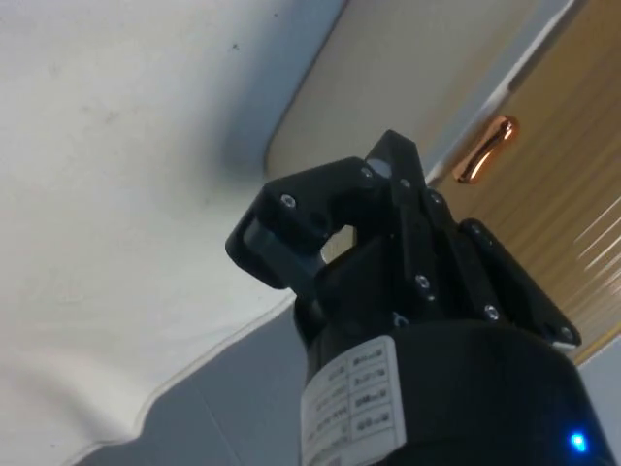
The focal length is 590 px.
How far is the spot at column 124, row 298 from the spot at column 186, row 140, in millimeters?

174

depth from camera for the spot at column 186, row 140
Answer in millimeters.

411

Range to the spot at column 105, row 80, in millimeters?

337

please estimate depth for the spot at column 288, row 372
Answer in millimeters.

1349

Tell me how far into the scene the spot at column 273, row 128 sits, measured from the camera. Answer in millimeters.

455

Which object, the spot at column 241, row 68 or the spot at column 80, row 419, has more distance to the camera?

spot at column 80, row 419

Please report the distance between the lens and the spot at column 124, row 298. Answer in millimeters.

513

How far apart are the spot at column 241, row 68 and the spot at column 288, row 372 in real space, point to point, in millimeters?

1044

